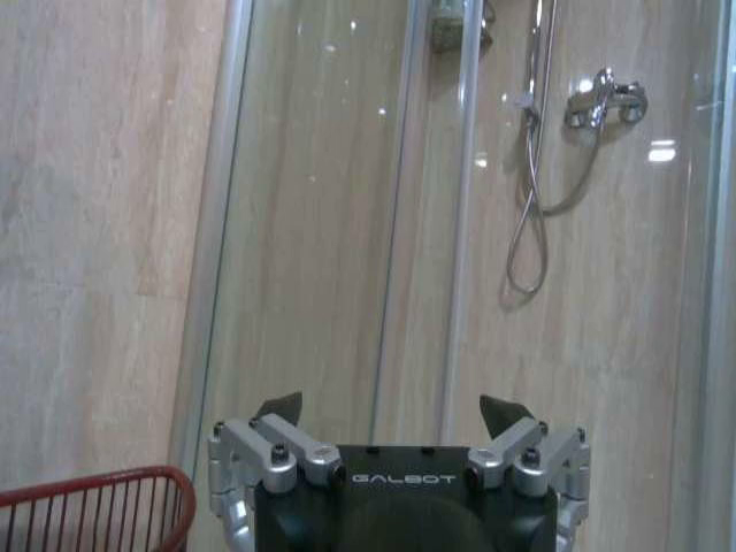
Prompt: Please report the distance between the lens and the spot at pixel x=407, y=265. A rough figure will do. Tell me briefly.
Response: Depth: 0.50 m.

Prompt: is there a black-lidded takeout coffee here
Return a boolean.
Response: false

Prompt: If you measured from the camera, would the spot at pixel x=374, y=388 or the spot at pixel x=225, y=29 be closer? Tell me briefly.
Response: That would be the spot at pixel x=374, y=388.

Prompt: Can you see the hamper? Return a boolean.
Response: true

